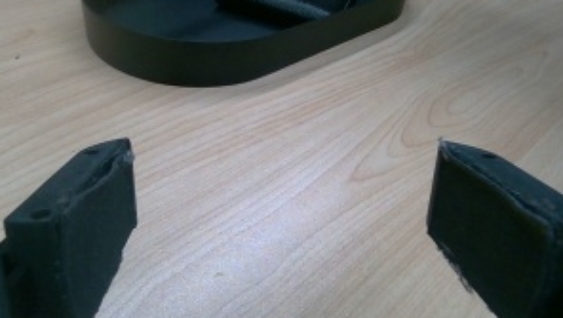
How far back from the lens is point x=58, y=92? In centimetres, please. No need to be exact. ~22 centimetres
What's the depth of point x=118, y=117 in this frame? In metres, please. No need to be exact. ~0.21 metres
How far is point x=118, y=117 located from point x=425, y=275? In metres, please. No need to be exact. ~0.17 metres
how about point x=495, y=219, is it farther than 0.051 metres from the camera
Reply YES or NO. YES
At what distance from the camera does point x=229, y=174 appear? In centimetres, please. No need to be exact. ~20 centimetres
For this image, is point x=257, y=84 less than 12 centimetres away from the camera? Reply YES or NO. NO
